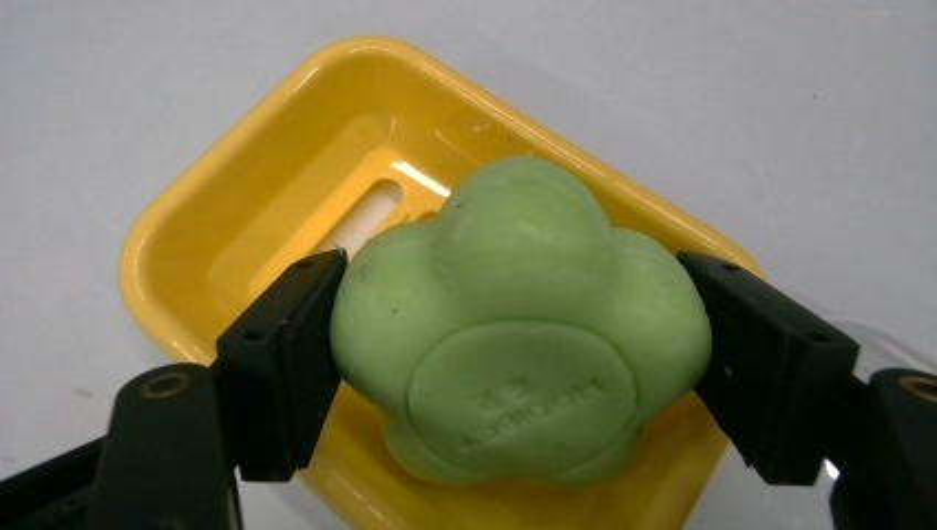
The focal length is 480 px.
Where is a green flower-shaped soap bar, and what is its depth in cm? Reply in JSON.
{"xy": [522, 325], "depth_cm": 6.6}
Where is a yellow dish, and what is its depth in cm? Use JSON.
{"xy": [376, 126], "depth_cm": 14.1}
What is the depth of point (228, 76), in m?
0.17
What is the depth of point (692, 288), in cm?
7.4
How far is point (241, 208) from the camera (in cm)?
12.4
